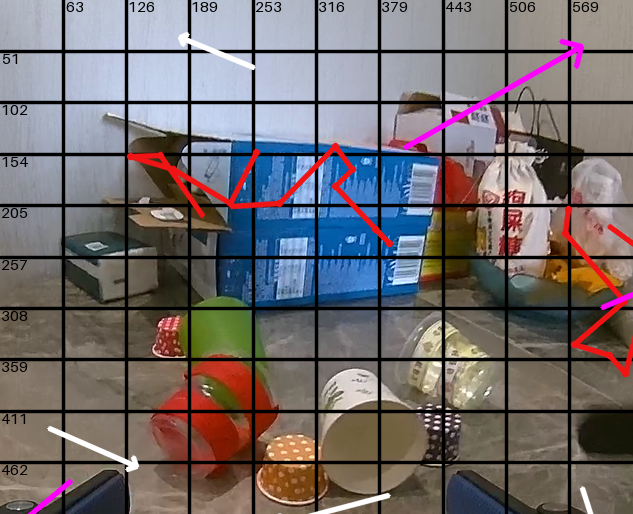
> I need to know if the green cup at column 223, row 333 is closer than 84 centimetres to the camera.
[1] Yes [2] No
1
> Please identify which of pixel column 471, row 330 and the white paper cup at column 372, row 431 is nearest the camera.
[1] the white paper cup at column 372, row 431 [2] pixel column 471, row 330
1
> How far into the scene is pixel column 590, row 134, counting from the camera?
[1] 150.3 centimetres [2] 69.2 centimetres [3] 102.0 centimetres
3
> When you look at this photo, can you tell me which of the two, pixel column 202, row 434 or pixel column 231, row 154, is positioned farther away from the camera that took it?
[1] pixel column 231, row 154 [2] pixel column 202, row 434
1
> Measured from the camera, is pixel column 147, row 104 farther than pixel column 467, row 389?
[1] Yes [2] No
1
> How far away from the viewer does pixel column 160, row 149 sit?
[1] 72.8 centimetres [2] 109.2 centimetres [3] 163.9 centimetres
1
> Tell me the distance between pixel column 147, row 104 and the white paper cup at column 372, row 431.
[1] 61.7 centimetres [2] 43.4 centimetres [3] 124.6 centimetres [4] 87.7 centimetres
1
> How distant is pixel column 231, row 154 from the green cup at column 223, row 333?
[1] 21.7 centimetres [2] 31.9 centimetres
1
